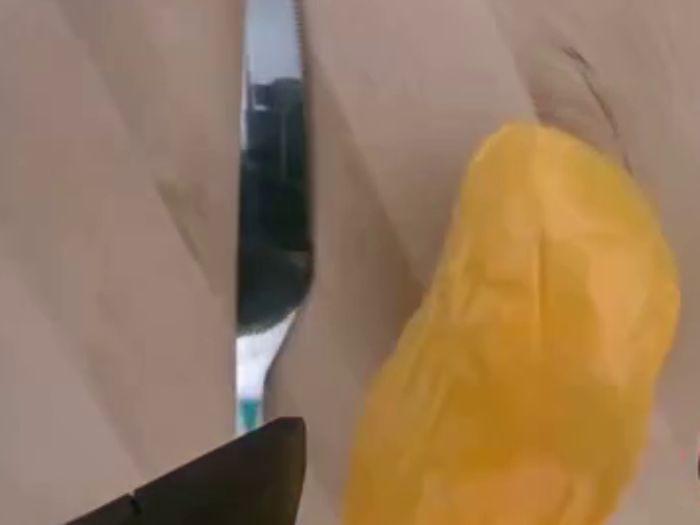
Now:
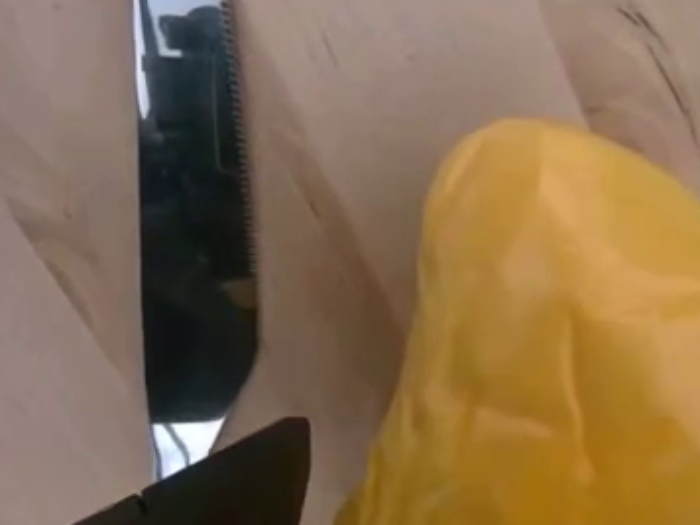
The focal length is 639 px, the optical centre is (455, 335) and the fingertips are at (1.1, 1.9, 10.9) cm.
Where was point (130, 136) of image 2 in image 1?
[233, 155]
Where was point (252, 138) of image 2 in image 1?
[313, 147]
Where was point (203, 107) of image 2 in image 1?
[277, 143]
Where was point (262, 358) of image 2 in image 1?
[314, 288]
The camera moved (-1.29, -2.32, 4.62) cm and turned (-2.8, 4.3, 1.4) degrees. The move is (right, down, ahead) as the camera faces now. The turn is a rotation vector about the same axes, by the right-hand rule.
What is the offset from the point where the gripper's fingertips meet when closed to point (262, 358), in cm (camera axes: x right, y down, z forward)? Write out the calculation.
In image 1: (314, 288)
Lens distortion: small
With the camera's turn undone = (314, 288) rotated by (2.8, -4.3, -1.4) degrees = (260, 259)
Disparity in y = 259 - 358 = -99 px
Pixels from centre = 259 - 335 = -76 px
Depth = (focal length * move down - pixels from centre * move ahead) / disparity = (639 * (-2.32) - (-76) * 4.62) / (-99) = (-1482.48 - (-351.12)) / (-99) = -1131.36 / (-99) = 11.4 cm
Right of the camera = (x - centre x) * depth / focal length = (262 - 455) * 11.4 / 639 = -3.4 cm
Down from the camera = (y - centre y) * depth / focal length = (358 - 335) * 11.4 / 639 = 0.4 cm
Offset = (right, down, depth) - fingertips = (-3.4, 0.4, 11.4) - (1.1, 1.9, 10.9) = (-4.5, -1.5, 0.5) cm
Between the fingers? maybe
